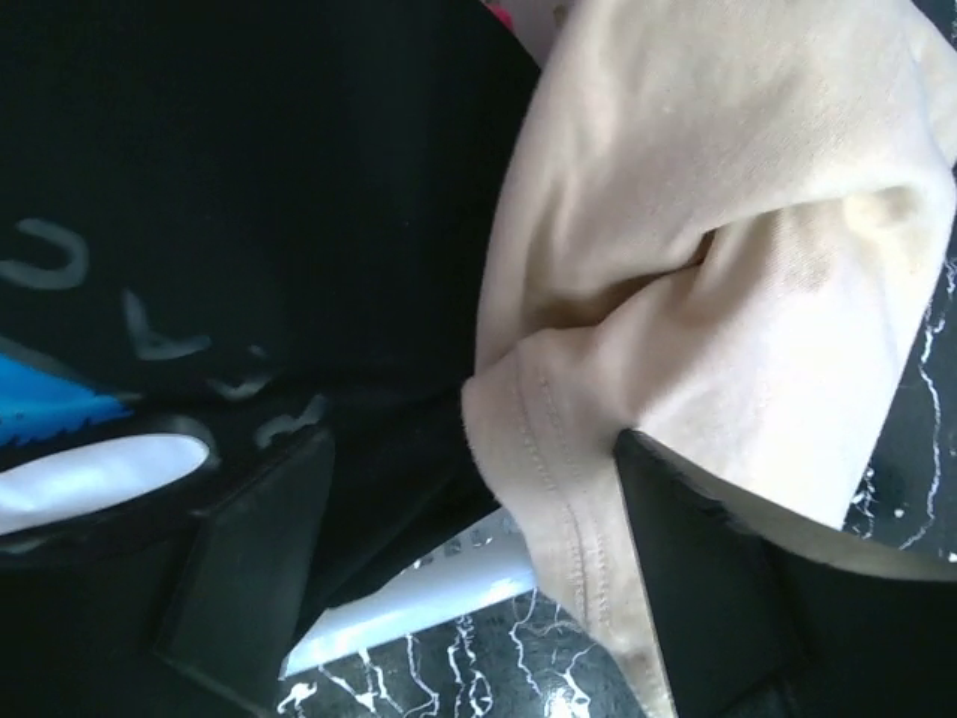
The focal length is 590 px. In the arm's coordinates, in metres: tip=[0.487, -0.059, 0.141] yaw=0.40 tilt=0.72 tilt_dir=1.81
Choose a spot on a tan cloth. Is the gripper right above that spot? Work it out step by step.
Tan cloth: at (725, 210)
Where the gripper would land: (469, 430)
Gap right in the picture: about 0.058 m
Gap up in the picture: about 0.057 m
Picture right, in the arm's axes = (cos(yaw), sin(yaw)) = (cos(0.40), sin(0.40)) = (0.921, 0.389)
Picture up, in the arm's axes = (-sin(yaw), cos(yaw)) = (-0.389, 0.921)
Move = gap right * picture right + gap up * picture up = 0.058 * (0.921, 0.389) + 0.057 * (-0.389, 0.921) = (0.031, 0.075) m
Target = tip + move = (0.487, -0.059) + (0.031, 0.075) = (0.518, 0.016) m
Length of the move = sqrt(0.031^2 + 0.075^2) = 0.081 m
Lined up (within 0.02 m)? 0.081 >= 0.02, so no
